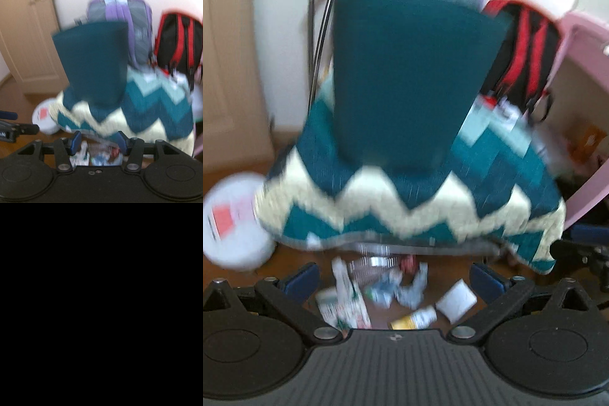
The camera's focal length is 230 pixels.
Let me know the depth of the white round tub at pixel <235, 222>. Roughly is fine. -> approximately 50cm
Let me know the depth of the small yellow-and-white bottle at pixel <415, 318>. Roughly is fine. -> approximately 58cm
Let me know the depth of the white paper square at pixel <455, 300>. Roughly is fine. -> approximately 68cm
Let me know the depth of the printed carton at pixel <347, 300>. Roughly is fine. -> approximately 58cm
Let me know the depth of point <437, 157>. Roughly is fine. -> approximately 39cm
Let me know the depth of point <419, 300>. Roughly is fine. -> approximately 65cm
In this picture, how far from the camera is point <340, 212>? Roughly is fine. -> approximately 44cm
